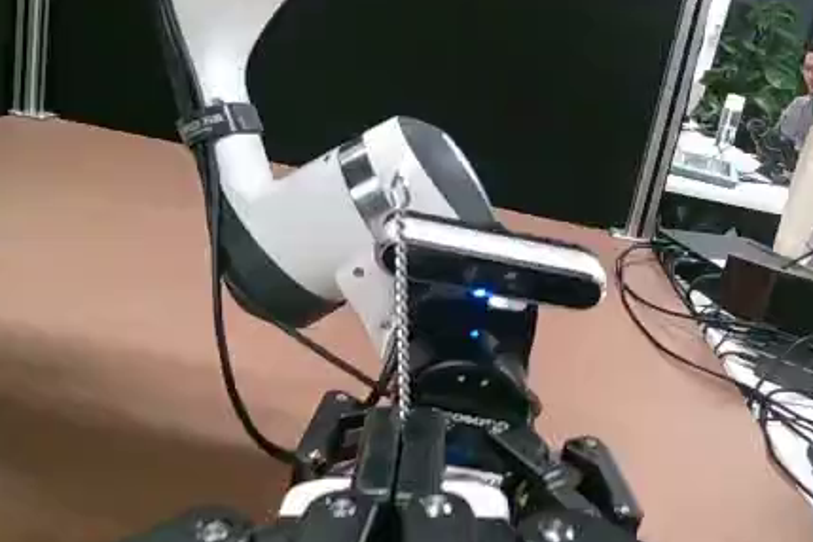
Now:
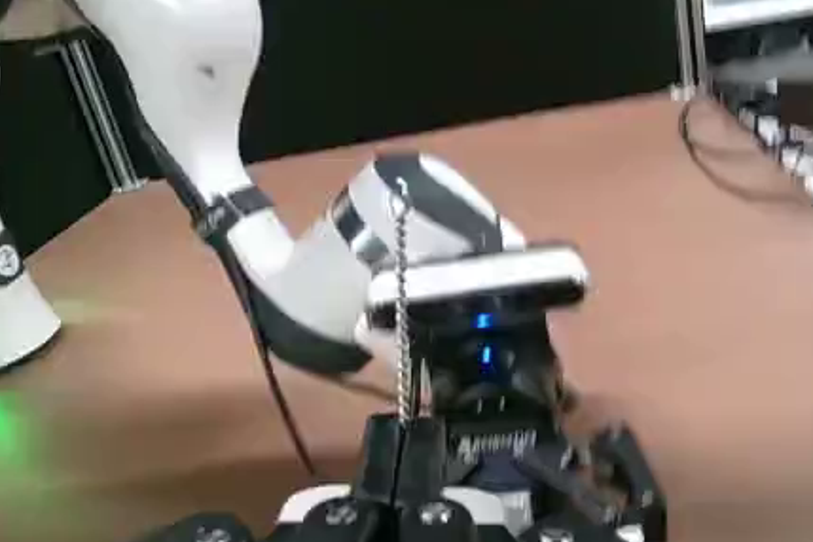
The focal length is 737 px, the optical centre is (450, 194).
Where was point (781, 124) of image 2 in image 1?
[713, 301]
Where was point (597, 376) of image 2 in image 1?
hidden
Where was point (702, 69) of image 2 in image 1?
[650, 220]
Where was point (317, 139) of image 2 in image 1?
hidden
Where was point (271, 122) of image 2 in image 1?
hidden
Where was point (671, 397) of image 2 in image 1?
out of view
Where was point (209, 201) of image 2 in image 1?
moved
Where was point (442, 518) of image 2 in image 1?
on the gripper
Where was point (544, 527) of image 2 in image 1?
on the gripper
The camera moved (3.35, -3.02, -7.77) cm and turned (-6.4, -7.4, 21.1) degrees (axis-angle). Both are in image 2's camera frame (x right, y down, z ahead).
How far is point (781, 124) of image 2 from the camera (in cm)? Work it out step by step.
In image 1: (713, 301)
Lens distortion: small
With the camera's turn undone = (713, 301) rotated by (6.4, 7.4, -21.1) degrees = (831, 98)
Disparity in x = 831 - 781 = 50 px
Pixels from centre = 831 - 450 = 381 px
Depth = (focal length * move right - pixels from centre * move ahead) / disparity = (737 * 3.35 - 381 * (-7.77)) / 50 = (2468.95 - (-2960.37)) / 50 = 5429.32 / 50 = 108.6 cm
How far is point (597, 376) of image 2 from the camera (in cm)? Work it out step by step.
In image 1: hidden, so can't triangulate
Depth by eye: about 64.3 cm
